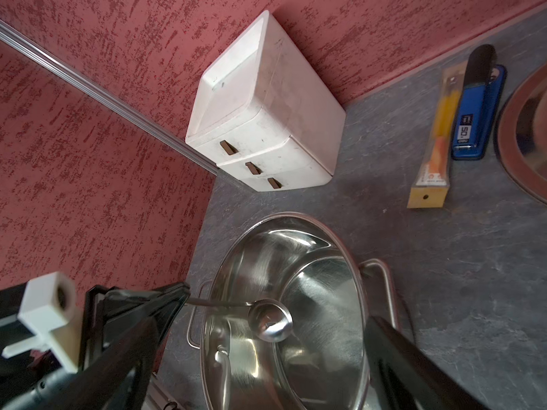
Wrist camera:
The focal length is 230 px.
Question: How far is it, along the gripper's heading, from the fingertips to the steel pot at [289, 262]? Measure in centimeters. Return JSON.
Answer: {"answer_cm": 27.1}

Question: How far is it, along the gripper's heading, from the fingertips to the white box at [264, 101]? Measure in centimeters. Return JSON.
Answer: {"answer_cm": 35.2}

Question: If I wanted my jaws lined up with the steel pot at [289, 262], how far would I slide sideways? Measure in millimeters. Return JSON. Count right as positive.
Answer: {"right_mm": 57}

